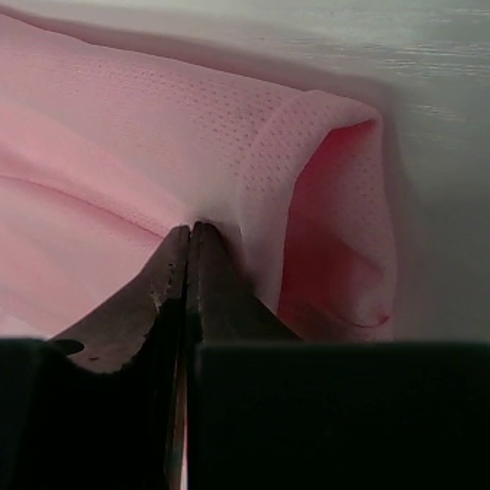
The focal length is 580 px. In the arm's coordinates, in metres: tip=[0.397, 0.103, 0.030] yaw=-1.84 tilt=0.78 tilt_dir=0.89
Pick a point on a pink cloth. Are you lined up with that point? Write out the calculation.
Pink cloth: pixel (10, 161)
Where the gripper would land, going straight down: (206, 227)
Gap right in the image ≈ -0.085 m
Gap up in the image ≈ -0.011 m (as if seen from straight overhead; perspective puts the point's pixel above the landing spot)
Image right, in the arm's axes = (cos(yaw), sin(yaw)) = (cos(-1.84), sin(-1.84)) = (-0.266, -0.964)
Image up, in the arm's axes = (-sin(yaw), cos(yaw)) = (0.964, -0.266)
Move = gap right · image right + gap up · image up = -0.085 · (-0.266, -0.964) + (-0.011) · (0.964, -0.266) = (0.012, 0.085) m
Goal = tip + move = (0.397, 0.103) + (0.012, 0.085) = (0.409, 0.188) m
Distance to move = √(0.012² + 0.085²) = 0.086 m
Lined up (within 0.02 m)? 0.086 ≥ 0.02, so no
